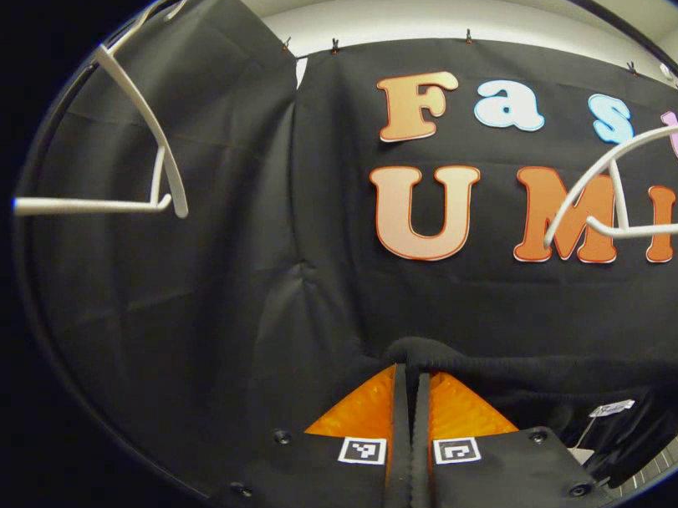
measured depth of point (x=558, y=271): 54.6 cm
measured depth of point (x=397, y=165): 73.2 cm
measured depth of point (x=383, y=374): 12.6 cm
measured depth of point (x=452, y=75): 64.6 cm
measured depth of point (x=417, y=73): 70.3 cm
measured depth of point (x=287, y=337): 78.2 cm
